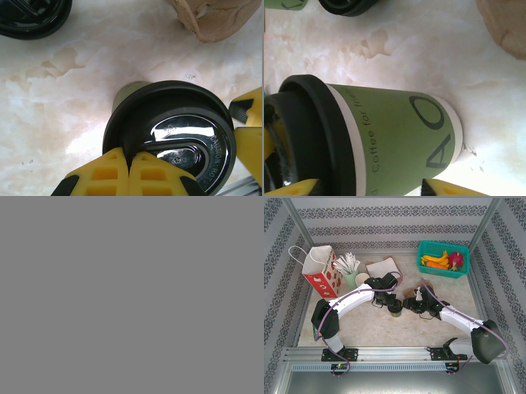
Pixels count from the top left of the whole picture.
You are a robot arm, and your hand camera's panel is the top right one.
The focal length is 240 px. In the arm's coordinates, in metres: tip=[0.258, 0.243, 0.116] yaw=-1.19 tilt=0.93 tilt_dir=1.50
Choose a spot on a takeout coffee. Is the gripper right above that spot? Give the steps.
Takeout coffee: pixel (400, 135)
Going straight down, the gripper lands at: (488, 144)
Gap right in the image ≈ -0.013 m
Gap up in the image ≈ 0.015 m
Image right, in the arm's axes = (cos(yaw), sin(yaw)) = (cos(-1.19), sin(-1.19)) = (0.372, -0.928)
Image up, in the arm's axes = (-sin(yaw), cos(yaw)) = (0.928, 0.372)
Move = gap right · image right + gap up · image up = -0.013 · (0.372, -0.928) + 0.015 · (0.928, 0.372) = (0.009, 0.018) m
New position = tip + move = (0.258, 0.243) + (0.009, 0.018) = (0.267, 0.261) m
Distance to move = √(0.009² + 0.018²) = 0.02012 m
Lined up (within 0.02 m)? 0.02012 ≥ 0.02, so no
